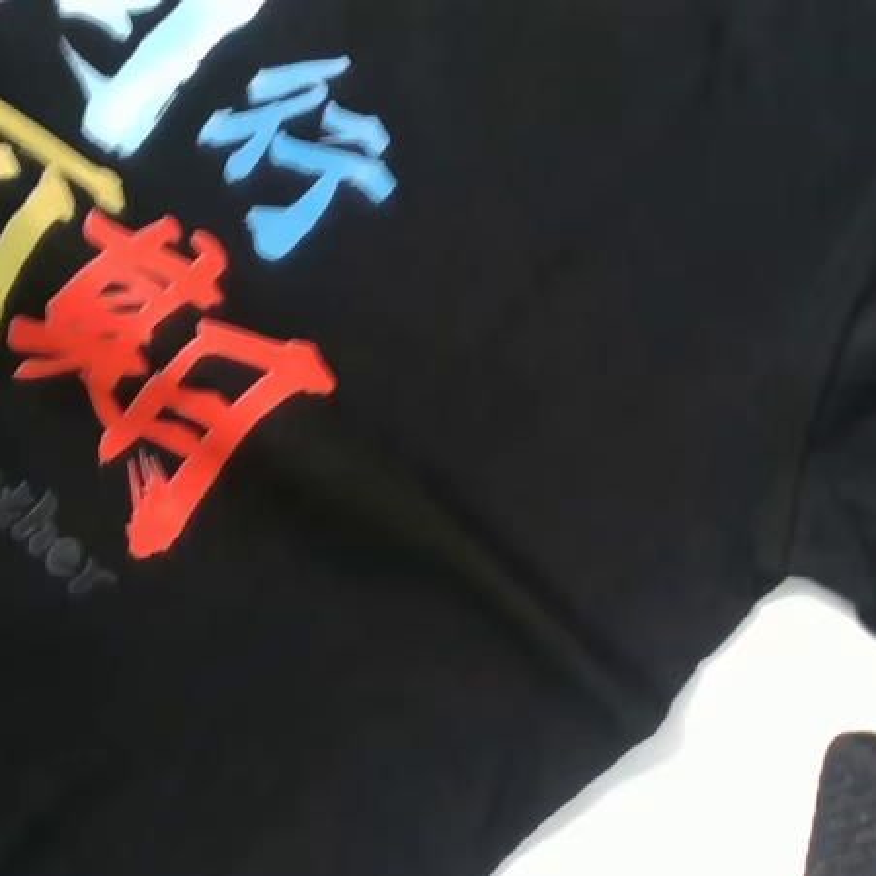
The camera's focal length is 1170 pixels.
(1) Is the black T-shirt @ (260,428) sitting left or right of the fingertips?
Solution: left
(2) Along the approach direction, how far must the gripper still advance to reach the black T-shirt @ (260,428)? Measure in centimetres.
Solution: ~15.1cm
